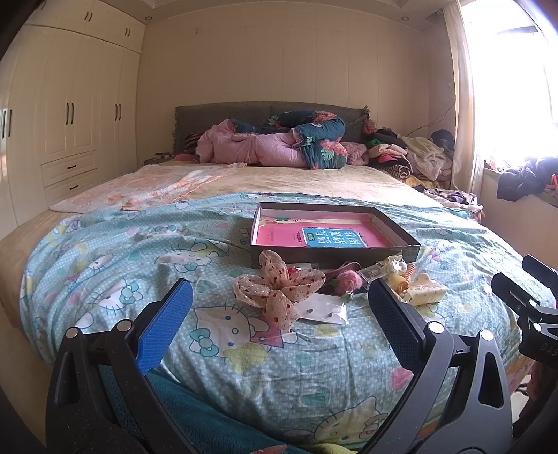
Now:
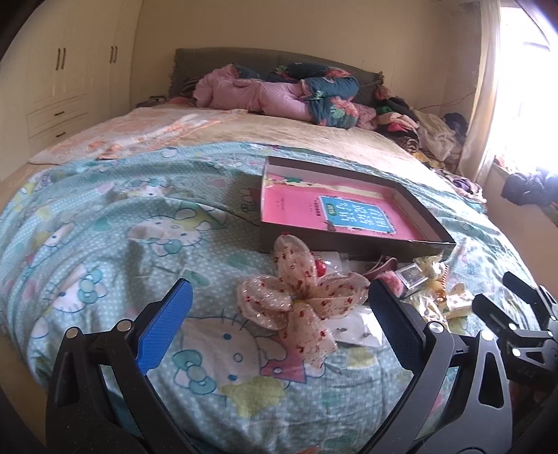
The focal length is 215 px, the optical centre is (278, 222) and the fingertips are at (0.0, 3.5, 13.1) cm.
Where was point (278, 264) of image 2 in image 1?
[262, 269]
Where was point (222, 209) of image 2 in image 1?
[225, 242]
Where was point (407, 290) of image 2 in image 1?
[366, 283]
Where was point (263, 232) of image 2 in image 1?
[253, 252]
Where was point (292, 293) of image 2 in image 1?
[271, 286]
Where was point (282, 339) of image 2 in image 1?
[264, 316]
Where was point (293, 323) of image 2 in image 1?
[270, 303]
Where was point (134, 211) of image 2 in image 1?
[160, 246]
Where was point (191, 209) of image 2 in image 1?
[203, 243]
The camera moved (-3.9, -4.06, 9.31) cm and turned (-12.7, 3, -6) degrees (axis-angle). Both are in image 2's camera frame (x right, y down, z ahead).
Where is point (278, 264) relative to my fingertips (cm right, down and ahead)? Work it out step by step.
Same point in image 1: (262, 269)
Lens distortion: small
Without the rotation = (262, 269) rotated by (12.7, -3, 6) degrees = (249, 218)
Shift in y = 218 - 264 = -46 px
Pixels from centre = 218 - 222 = -4 px
Depth = (focal length * move down - pixels from centre * move ahead) / shift = (215 * (-4.06) - (-4) * 9.31) / (-46) = (-872.9 - (-37.24)) / (-46) = -835.66 / (-46) = 18.2 cm
Right of the camera = (x - centre x) * depth / focal length = (278 - 278) * 18.2 / 215 = 0.0 cm
Down from the camera = (y - centre y) * depth / focal length = (264 - 222) * 18.2 / 215 = 3.6 cm
Offset = (right, down, depth) - fingertips = (0.0, 3.6, 18.2) - (0.0, 3.5, 13.1) = (0.0, 0.1, 5.1) cm
Between the fingers? no
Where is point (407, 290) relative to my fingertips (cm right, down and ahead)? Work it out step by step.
Same point in image 1: (366, 283)
Lens distortion: too large to triangulate
Depth ~ 19.5 cm
Right of the camera ~ 14.0 cm
Down from the camera ~ 7.3 cm
Offset = (right, down, depth) - fingertips = (14.0, 7.3, 19.5) - (0.0, 3.5, 13.1) = (14.0, 3.8, 6.4) cm
Between the fingers? no
